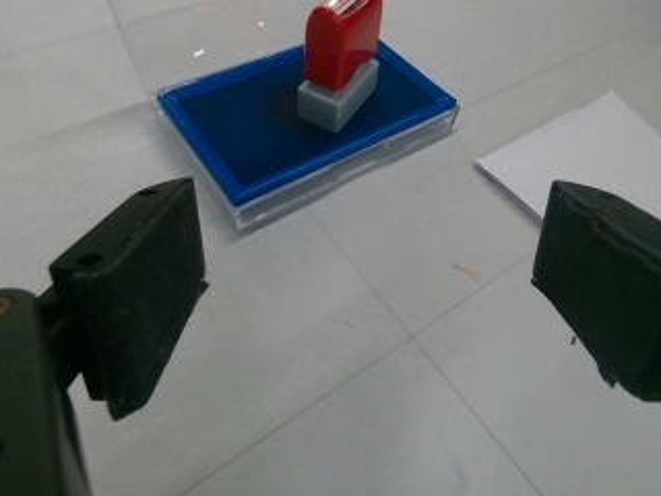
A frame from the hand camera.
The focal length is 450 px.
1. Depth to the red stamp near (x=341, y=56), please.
about 19 cm
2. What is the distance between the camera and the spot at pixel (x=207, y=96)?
about 23 cm
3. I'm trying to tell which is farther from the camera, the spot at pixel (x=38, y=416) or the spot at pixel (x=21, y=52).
the spot at pixel (x=21, y=52)
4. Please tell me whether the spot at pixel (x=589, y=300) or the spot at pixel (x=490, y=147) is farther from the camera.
the spot at pixel (x=490, y=147)
